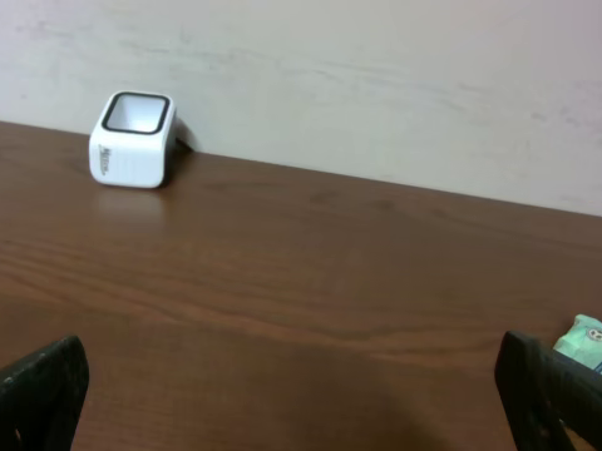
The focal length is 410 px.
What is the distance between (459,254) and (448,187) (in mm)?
187

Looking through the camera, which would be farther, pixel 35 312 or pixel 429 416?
pixel 35 312

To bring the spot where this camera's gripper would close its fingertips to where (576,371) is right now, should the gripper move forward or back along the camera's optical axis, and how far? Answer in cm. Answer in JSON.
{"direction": "back", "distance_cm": 2.0}

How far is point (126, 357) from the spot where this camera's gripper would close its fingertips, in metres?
0.235

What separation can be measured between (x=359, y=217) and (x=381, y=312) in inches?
6.84

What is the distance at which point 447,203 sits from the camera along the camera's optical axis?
0.591m

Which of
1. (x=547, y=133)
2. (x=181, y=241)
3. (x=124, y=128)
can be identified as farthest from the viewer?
(x=547, y=133)

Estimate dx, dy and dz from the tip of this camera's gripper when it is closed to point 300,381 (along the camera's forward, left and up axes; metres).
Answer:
(0.198, -0.003, -0.078)

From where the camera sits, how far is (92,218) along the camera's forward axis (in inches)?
16.69

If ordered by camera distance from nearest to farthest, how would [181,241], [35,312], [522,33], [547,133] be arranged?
[35,312]
[181,241]
[522,33]
[547,133]

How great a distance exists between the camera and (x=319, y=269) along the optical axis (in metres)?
0.410

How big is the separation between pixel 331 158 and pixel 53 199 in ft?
1.232

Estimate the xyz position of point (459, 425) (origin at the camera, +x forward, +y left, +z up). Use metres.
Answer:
(0.281, -0.108, -0.137)

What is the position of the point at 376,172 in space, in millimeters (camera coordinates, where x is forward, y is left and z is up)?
(626, -115, 81)

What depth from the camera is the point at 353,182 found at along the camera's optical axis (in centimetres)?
60.8

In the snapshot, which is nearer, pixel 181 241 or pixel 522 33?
pixel 181 241

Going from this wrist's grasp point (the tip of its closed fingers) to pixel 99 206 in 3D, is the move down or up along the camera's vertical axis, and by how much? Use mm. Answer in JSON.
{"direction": "up", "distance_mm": 56}

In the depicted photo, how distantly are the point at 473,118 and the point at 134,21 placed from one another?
0.481 metres

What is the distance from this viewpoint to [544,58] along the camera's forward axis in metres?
0.534

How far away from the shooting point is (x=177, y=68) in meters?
0.559

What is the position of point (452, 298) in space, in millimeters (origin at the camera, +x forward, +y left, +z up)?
(402, -147, -72)

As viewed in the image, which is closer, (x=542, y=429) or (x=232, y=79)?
(x=542, y=429)

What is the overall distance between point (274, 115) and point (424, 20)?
0.759ft

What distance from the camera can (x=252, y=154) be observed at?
0.622 metres

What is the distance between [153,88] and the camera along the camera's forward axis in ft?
1.884

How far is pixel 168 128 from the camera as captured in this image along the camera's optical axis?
49.9 centimetres

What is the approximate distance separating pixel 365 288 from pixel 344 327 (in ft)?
0.202
